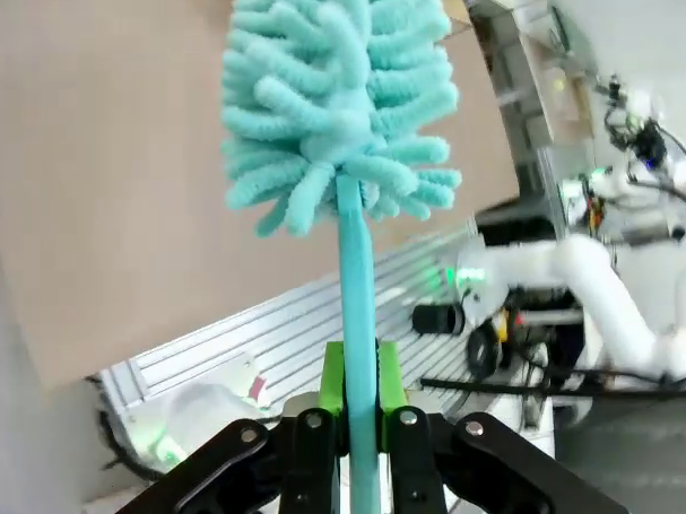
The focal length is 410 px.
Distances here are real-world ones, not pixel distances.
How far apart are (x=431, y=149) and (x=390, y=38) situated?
39 mm

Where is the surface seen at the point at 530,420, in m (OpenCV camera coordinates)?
(0.642, 0.560, 1.218)

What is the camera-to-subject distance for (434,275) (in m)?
1.073

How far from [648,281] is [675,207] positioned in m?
3.392

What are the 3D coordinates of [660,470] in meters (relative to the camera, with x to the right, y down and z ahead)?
(2.691, 1.797, 2.353)

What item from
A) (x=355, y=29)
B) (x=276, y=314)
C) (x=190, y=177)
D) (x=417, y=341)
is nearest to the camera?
(x=355, y=29)

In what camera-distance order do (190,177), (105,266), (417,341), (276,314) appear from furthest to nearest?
1. (417,341)
2. (276,314)
3. (190,177)
4. (105,266)

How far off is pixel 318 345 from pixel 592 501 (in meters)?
0.733

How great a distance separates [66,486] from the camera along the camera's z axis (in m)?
0.967

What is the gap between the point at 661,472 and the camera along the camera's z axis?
7.634ft

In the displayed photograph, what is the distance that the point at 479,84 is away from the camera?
3.471 ft

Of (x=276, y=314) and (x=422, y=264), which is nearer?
(x=276, y=314)

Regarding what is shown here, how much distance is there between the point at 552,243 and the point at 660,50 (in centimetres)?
364.5

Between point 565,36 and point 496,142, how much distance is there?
4.451 feet

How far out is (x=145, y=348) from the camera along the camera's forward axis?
1.377 ft

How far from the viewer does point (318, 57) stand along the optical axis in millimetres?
114

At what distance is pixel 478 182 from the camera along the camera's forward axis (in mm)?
981

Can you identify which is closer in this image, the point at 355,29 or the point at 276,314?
the point at 355,29

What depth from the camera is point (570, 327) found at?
7.455 feet

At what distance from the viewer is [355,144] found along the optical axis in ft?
0.384

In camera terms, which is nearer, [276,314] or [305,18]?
[305,18]

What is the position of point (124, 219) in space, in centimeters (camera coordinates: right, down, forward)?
(-24.9, -4.4, 42.0)

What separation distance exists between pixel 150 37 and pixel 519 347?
1.301 m
